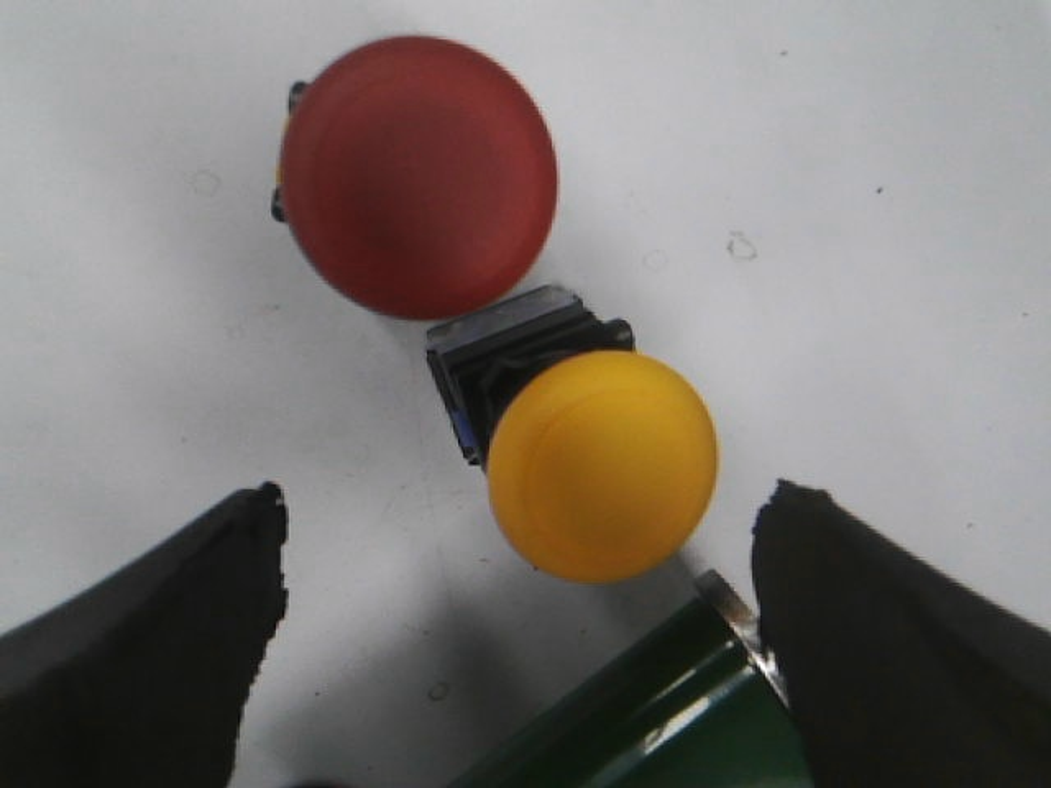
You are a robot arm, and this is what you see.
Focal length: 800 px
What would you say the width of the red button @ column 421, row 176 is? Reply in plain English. Width-wise, the red button @ column 421, row 176 comes in at 3.7 cm.
